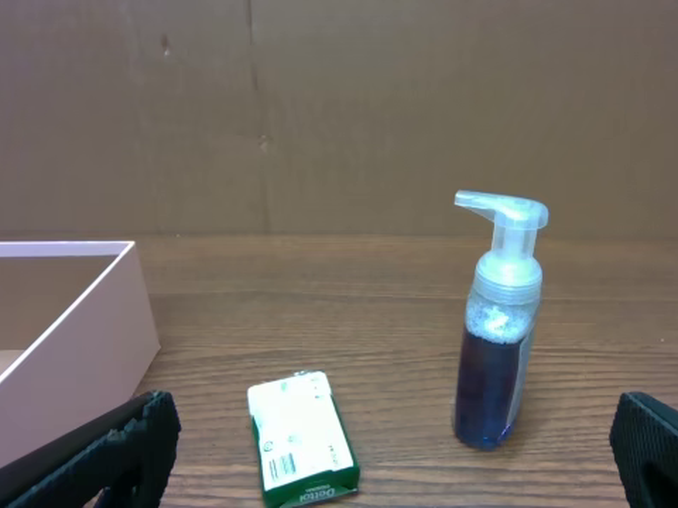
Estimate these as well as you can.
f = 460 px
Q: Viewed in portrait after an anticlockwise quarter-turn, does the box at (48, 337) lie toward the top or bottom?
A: bottom
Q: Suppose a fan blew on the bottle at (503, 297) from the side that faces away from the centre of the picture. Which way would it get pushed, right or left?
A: left
